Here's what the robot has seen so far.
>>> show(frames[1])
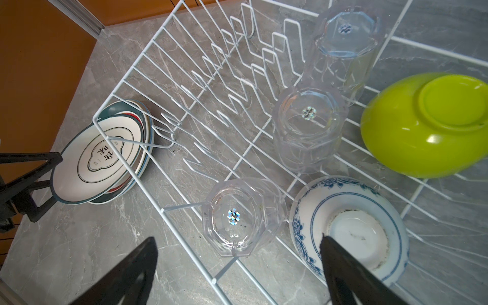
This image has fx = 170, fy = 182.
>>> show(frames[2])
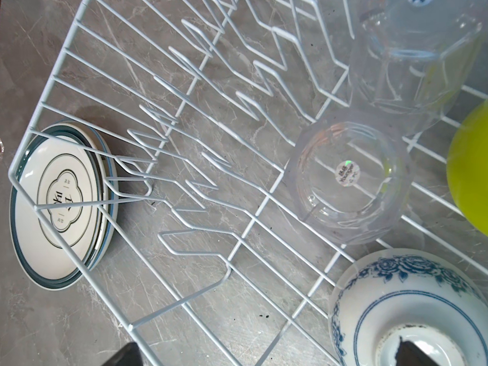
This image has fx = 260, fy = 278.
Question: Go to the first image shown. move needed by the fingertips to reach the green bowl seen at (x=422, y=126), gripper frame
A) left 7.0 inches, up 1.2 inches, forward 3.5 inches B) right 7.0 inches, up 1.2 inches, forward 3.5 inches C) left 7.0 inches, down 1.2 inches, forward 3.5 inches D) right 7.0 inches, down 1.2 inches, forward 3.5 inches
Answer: B

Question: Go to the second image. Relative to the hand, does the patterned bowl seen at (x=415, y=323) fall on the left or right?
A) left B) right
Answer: B

